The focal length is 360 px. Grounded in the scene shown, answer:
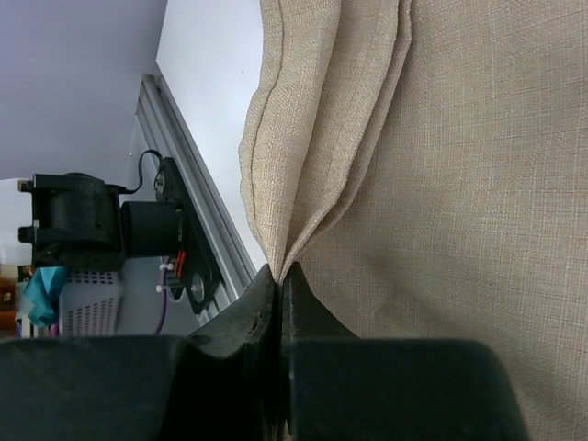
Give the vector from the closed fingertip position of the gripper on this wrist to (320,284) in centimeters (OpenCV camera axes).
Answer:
(1.6, 0.9, 1.9)

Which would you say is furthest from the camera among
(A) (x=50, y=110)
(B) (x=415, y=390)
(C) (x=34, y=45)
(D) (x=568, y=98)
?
(A) (x=50, y=110)

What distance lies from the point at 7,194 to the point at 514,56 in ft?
1.194

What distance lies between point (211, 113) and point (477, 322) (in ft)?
1.016

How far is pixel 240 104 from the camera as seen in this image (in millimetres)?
311

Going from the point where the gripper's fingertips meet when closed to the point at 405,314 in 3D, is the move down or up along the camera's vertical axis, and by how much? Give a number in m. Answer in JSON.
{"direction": "down", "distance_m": 0.021}

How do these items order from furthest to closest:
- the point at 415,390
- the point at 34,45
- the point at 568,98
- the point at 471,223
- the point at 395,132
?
the point at 34,45 > the point at 395,132 > the point at 471,223 > the point at 568,98 > the point at 415,390

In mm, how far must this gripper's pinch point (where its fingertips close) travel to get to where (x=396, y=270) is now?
50

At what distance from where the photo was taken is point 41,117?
54.0 centimetres

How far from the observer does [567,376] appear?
0.366 feet

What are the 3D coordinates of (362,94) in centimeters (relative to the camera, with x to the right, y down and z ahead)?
(2.8, -5.4, 15.0)

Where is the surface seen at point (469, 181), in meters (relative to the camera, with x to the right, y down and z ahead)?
(0.066, -0.016, 0.136)

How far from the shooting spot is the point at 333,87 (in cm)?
15.1

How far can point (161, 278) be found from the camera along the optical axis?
48.9 cm

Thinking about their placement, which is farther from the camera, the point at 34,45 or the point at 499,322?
the point at 34,45

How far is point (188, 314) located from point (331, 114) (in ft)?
1.093

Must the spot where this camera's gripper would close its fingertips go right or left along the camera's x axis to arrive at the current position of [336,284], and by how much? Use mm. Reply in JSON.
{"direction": "right", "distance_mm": 24}

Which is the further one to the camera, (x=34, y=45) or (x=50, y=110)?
(x=50, y=110)

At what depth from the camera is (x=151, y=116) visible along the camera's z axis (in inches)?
21.20

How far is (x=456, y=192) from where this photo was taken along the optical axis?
14.0cm

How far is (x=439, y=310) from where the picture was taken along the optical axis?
14.6 cm

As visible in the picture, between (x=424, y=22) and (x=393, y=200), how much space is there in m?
0.073

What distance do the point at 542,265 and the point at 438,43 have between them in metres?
0.092

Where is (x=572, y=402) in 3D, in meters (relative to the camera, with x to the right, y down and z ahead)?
(0.088, 0.057, 0.115)

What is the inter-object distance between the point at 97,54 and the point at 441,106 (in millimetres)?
542

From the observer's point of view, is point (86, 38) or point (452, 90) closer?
point (452, 90)

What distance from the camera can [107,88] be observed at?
55.4cm
